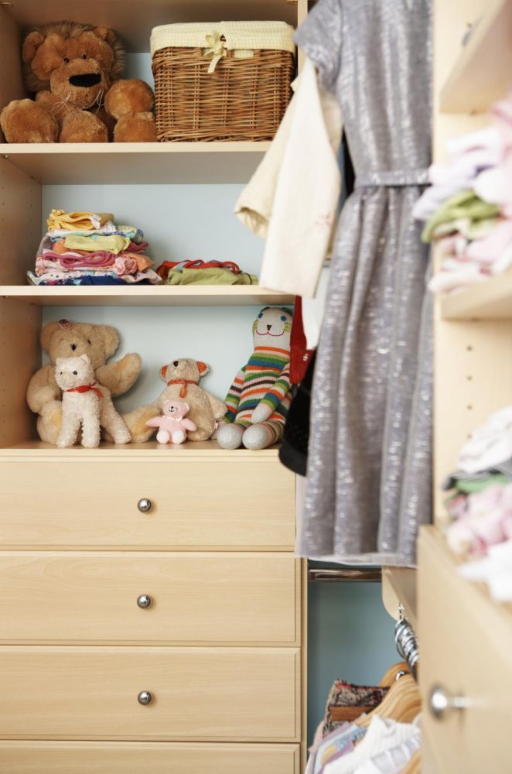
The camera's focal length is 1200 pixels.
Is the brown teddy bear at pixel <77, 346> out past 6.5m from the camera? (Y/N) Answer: N
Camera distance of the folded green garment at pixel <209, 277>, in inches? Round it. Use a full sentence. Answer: The camera is separated from the folded green garment at pixel <209, 277> by 104in.
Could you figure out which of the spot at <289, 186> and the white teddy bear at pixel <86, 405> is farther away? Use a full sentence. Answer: As for the spot at <289, 186> and the white teddy bear at pixel <86, 405>, the farther away is the white teddy bear at pixel <86, 405>.
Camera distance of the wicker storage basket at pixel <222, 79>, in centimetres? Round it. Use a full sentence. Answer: The depth of the wicker storage basket at pixel <222, 79> is 255cm.
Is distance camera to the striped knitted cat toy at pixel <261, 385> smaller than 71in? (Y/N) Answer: N
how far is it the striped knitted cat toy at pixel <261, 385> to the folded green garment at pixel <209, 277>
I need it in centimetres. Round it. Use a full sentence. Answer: The distance of the striped knitted cat toy at pixel <261, 385> from the folded green garment at pixel <209, 277> is about 30cm.
